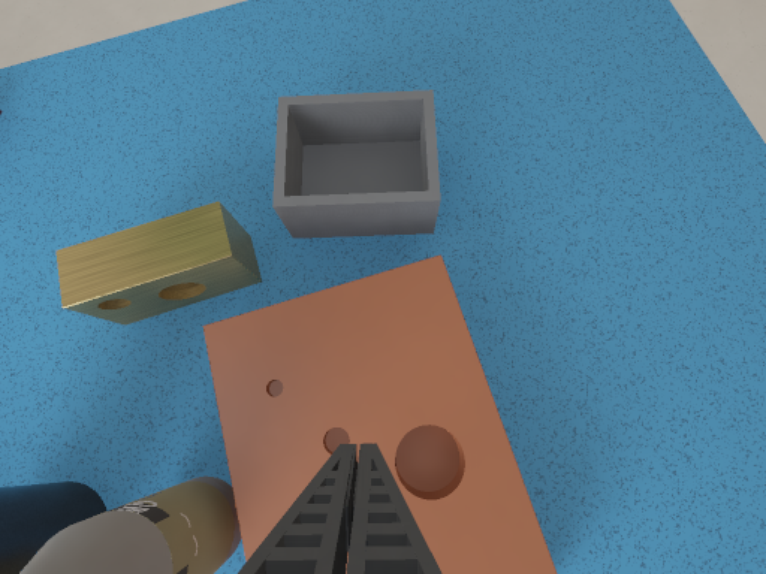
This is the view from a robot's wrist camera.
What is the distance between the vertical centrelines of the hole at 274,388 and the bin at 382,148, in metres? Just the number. 0.14
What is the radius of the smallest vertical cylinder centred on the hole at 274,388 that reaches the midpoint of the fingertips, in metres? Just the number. 0.06
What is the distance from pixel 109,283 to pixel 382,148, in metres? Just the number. 0.18
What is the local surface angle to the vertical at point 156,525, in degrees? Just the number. 1
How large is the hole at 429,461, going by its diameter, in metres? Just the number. 0.03
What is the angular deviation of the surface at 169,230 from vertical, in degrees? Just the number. 90
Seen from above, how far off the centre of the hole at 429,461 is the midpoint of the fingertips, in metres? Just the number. 0.03
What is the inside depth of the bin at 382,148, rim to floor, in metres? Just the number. 0.04
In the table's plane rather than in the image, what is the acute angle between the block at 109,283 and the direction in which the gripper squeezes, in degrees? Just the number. 17
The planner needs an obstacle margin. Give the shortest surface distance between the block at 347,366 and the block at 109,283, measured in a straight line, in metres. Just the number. 0.03
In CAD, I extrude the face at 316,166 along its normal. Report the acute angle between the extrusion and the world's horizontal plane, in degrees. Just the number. 90
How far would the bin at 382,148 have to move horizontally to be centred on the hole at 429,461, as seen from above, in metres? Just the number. 0.17
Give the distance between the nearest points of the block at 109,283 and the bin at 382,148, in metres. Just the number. 0.03
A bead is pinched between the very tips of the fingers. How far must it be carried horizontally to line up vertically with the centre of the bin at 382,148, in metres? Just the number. 0.16
